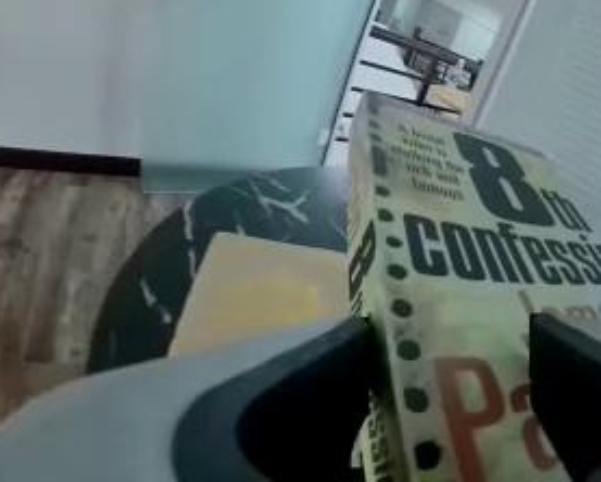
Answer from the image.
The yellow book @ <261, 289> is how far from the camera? 1.2ft
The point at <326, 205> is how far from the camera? 1.9ft
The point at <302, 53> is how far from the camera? 4.6ft
